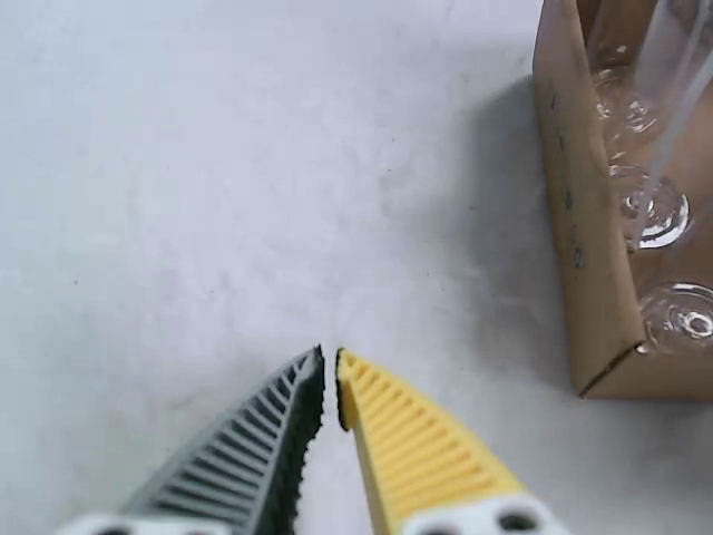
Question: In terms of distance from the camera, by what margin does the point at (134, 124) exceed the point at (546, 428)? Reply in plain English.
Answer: 8.0 cm more distance.

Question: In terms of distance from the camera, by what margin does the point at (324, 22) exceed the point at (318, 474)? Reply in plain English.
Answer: 9.8 cm more distance.

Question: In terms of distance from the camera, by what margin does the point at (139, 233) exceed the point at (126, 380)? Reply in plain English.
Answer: 2.9 cm more distance.

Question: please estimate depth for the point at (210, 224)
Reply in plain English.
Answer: Depth: 21.0 cm.

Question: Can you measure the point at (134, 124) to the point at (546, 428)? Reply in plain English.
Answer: My estimate is 22.0 cm.

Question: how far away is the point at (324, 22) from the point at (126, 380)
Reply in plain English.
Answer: They're about 19.6 cm apart.

